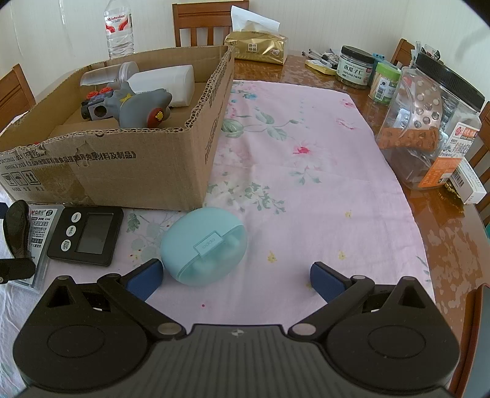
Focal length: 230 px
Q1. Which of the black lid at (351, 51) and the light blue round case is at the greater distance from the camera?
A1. The black lid is more distant.

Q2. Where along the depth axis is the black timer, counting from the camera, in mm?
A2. It's 154 millimeters away.

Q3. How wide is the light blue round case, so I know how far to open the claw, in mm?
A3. About 53 millimeters.

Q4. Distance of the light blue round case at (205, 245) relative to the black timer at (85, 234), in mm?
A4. I'd say 106 millimeters.

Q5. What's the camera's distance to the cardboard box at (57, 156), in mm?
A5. Somewhere near 124 millimeters.

